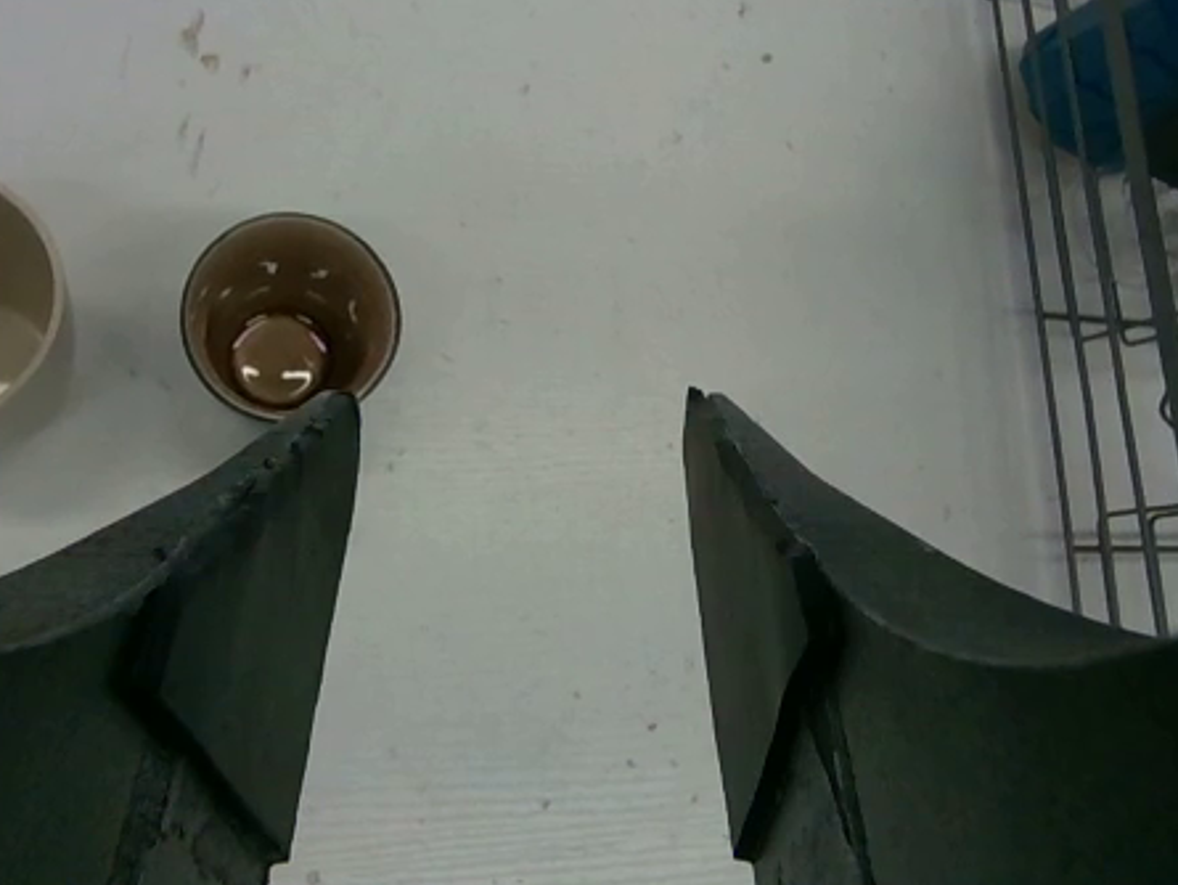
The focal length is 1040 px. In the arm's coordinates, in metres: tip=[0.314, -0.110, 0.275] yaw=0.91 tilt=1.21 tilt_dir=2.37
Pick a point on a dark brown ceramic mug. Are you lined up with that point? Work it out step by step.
Dark brown ceramic mug: at (292, 308)
Going straight down, the gripper lands at: (332, 587)
Error right in the image ≈ -0.025 m
Error up in the image ≈ 0.100 m
Image right, in the arm's axes = (cos(yaw), sin(yaw)) = (cos(0.91), sin(0.91)) = (0.614, 0.790)
Image up, in the arm's axes = (-sin(yaw), cos(yaw)) = (-0.790, 0.614)
Move = error right · image right + error up · image up = -0.025 · (0.614, 0.790) + 0.100 · (-0.790, 0.614) = (-0.094, 0.042) m
New position = tip + move = (0.314, -0.110) + (-0.094, 0.042) = (0.220, -0.068) m
Distance to move = √((-0.094)² + 0.042²) = 0.103 m
Lined up (within 0.02 m)? 0.103 ≥ 0.02, so no
